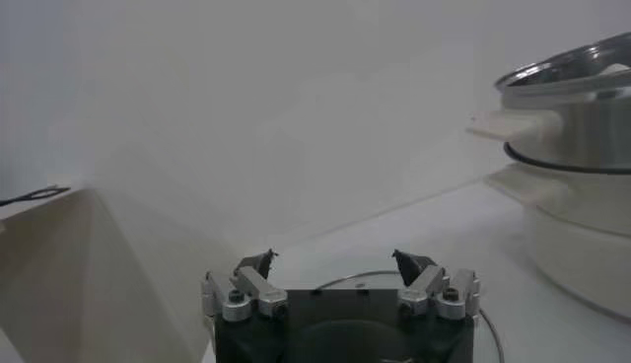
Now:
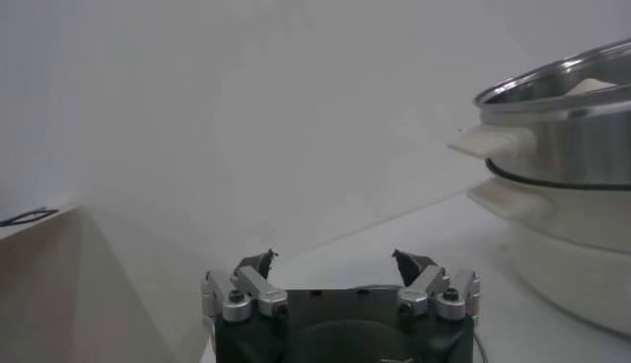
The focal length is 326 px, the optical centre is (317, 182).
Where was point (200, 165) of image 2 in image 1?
[210, 147]
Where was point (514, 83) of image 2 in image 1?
[537, 68]
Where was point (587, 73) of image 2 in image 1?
[614, 58]
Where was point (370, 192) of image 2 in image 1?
[380, 180]
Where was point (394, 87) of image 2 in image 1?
[409, 73]
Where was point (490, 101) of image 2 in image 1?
[512, 84]
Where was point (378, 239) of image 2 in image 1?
[387, 226]
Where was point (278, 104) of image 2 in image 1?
[290, 87]
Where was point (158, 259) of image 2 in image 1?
[167, 241]
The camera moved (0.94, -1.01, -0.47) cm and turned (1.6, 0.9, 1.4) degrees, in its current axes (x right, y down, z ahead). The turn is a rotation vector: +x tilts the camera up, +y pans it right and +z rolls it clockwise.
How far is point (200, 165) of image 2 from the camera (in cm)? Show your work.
In image 1: (210, 147)
Lens distortion: small
Corrected for the turn = (210, 147) rotated by (-1.6, -0.9, -1.4) degrees = (204, 159)
Disparity in y = 159 − 165 = -6 px, too small to triangulate
Estimated depth ≈ 61.3 cm
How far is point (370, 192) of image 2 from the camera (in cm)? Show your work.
In image 1: (380, 180)
Lens distortion: small
Corrected for the turn = (380, 180) rotated by (-1.6, -0.9, -1.4) degrees = (375, 188)
Disparity in x = 375 − 370 = 5 px, too small to triangulate
Estimated depth ≈ 65.7 cm
